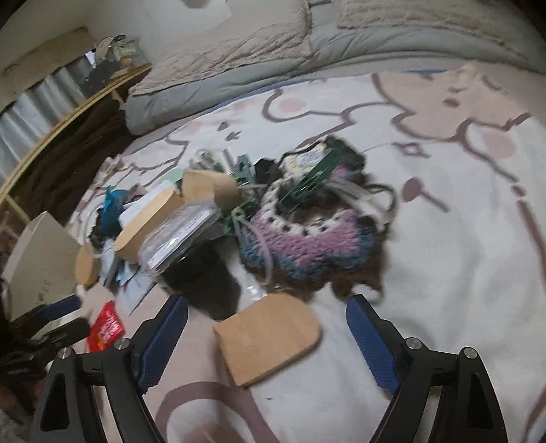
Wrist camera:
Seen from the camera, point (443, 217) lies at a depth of 11.2 centimetres.
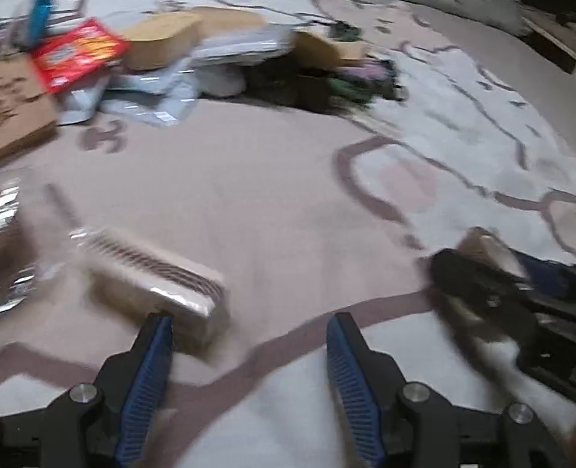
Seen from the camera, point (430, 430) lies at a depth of 6.7 centimetres.
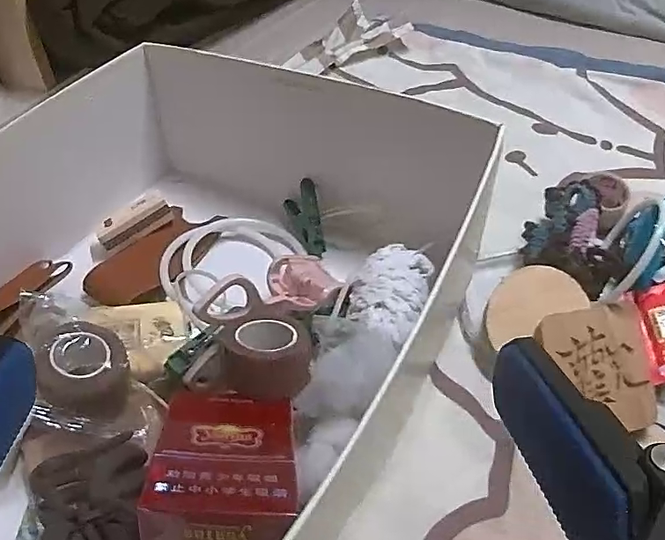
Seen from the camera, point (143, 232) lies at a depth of 36.0 centimetres.
